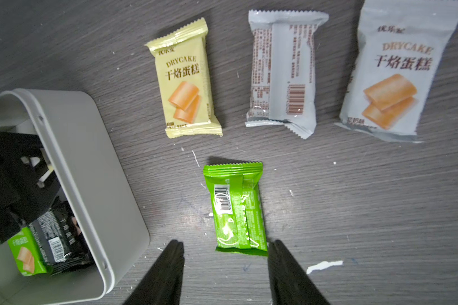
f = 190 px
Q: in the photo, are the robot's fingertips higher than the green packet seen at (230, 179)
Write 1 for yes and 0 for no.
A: 0.
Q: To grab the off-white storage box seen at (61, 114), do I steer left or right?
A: Left.
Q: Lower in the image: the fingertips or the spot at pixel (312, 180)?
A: The fingertips.
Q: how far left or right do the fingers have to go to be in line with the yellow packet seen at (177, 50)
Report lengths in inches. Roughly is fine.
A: Left by 2 inches.
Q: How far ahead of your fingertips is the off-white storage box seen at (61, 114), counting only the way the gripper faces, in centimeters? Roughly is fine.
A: 10 centimeters.
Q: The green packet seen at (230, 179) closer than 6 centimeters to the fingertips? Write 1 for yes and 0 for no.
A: 0
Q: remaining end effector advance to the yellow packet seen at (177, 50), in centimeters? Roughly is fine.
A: 11 centimeters.
